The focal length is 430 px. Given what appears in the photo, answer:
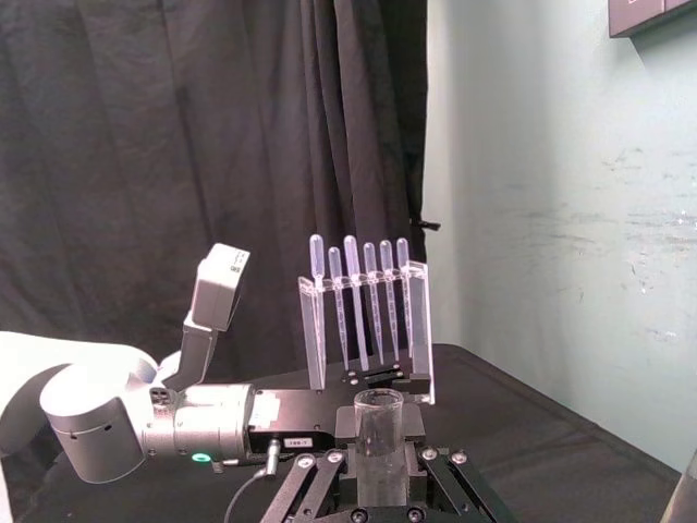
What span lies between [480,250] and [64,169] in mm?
1096

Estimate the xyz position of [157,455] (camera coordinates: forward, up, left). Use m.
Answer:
(0.319, -0.141, 0.147)

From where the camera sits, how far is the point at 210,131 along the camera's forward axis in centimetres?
109.3

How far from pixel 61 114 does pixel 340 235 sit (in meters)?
0.762

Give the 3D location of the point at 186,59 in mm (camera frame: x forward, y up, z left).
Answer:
(1055, 518, 412)

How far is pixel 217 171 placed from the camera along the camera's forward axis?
1.113 m

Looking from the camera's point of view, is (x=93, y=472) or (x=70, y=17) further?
(x=70, y=17)

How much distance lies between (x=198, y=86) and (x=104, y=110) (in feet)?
0.802

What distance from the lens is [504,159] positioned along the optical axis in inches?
38.95

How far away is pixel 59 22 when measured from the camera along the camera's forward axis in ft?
3.366

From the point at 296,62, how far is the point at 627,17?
69.0 centimetres

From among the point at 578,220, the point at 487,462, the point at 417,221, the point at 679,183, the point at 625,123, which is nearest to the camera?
the point at 487,462

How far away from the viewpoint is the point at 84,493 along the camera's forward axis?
1.520 ft

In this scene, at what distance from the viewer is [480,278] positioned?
116.5 centimetres

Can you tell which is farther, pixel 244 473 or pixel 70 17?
pixel 70 17

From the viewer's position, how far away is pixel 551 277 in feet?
2.954

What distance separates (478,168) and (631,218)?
453mm

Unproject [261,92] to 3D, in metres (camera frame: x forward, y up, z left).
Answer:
(1.088, 0.449, 0.232)

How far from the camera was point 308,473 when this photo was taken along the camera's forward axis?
144 millimetres

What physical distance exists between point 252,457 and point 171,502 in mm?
173

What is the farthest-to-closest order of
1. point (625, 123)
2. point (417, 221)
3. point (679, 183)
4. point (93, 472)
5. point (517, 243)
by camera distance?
point (417, 221) > point (517, 243) > point (625, 123) > point (679, 183) > point (93, 472)

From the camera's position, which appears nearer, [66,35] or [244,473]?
[244,473]

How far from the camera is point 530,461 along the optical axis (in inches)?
17.20
